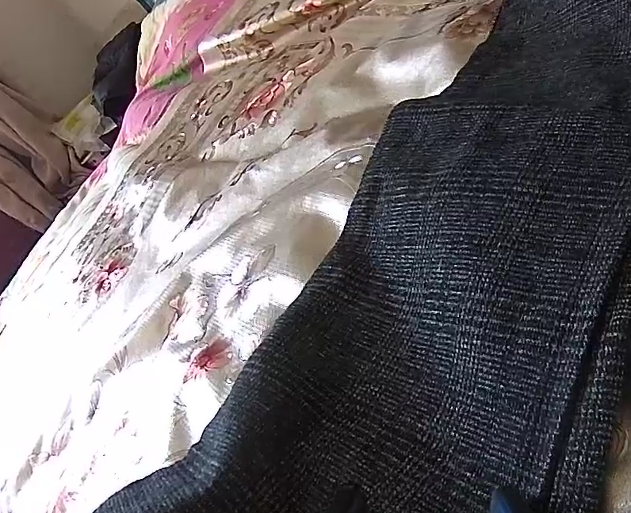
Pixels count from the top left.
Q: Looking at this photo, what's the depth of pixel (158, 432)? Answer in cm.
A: I'd estimate 30.0 cm.
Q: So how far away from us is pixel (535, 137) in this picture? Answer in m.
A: The depth is 0.222 m.
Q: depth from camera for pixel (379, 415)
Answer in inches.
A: 7.1 in from the camera.
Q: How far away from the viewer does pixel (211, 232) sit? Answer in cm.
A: Maybe 48.6 cm.
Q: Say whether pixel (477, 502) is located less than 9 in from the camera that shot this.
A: Yes.
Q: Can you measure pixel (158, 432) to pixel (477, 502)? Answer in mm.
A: 205 mm or so.
